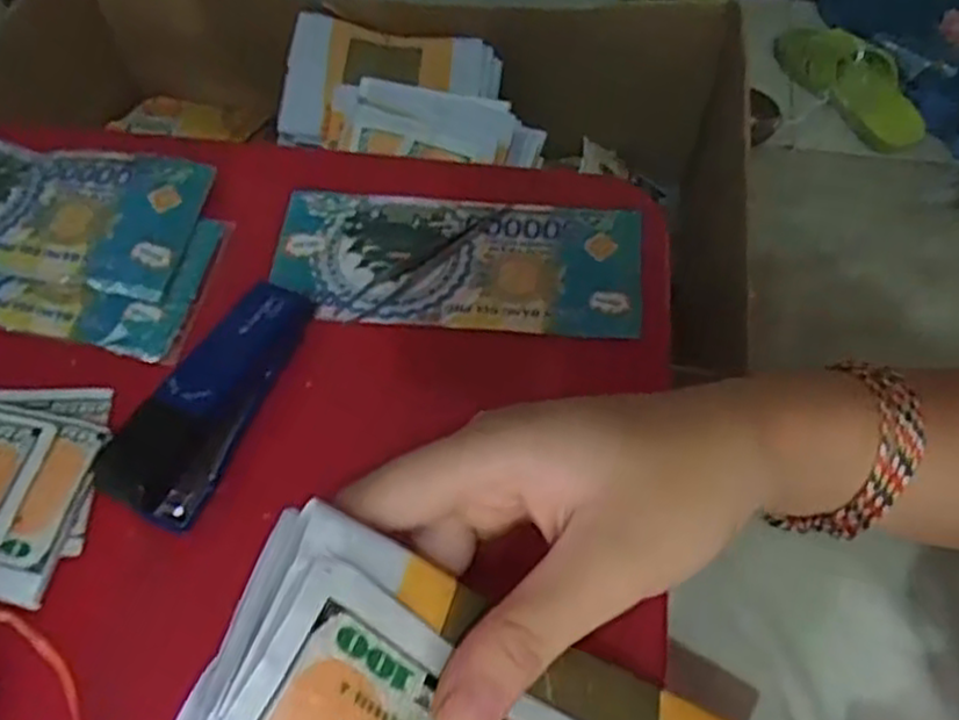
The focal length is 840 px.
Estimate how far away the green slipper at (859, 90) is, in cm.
105.0
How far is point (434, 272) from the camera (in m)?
0.330
